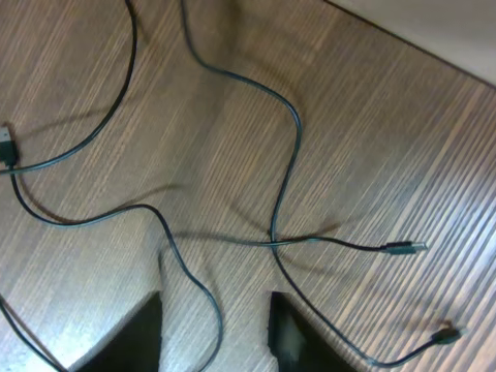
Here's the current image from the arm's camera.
How far is the small plug at (4, 144) from where the fingertips are? I need it in cm.
Answer: Estimated at 27.6cm.
